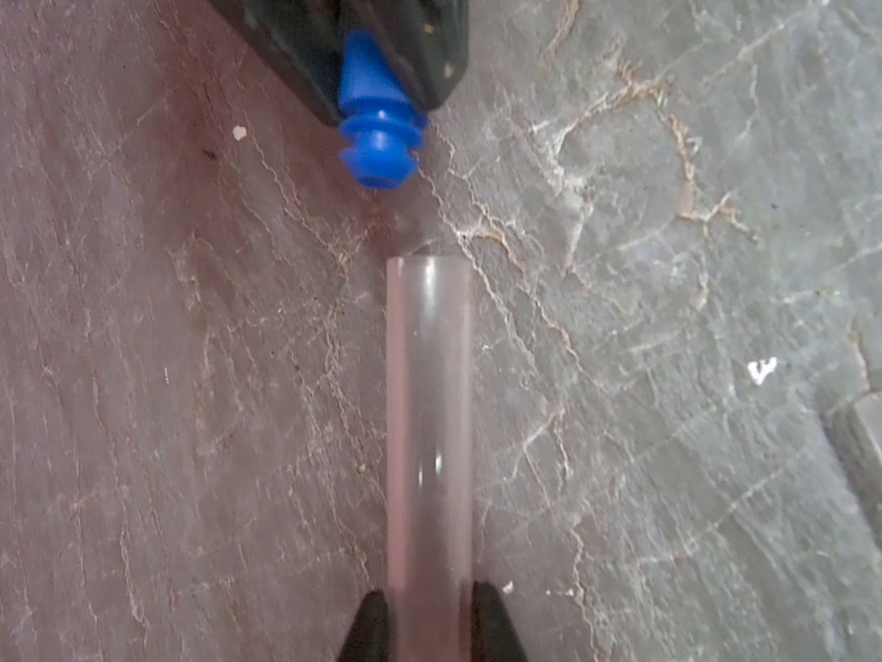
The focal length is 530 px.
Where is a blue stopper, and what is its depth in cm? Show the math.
Pixel: (381, 127)
Endpoints: (340, 109), (416, 109)
Size in the image = 416 - 340 = 76 px
Actual size ≈ 1.3 cm
Distance = focal length × actual size / size in the image = 530 × 1.3 / 76 = 9.1 cm
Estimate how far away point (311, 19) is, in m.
0.086
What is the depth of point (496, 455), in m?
0.143
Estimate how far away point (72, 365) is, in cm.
26.7
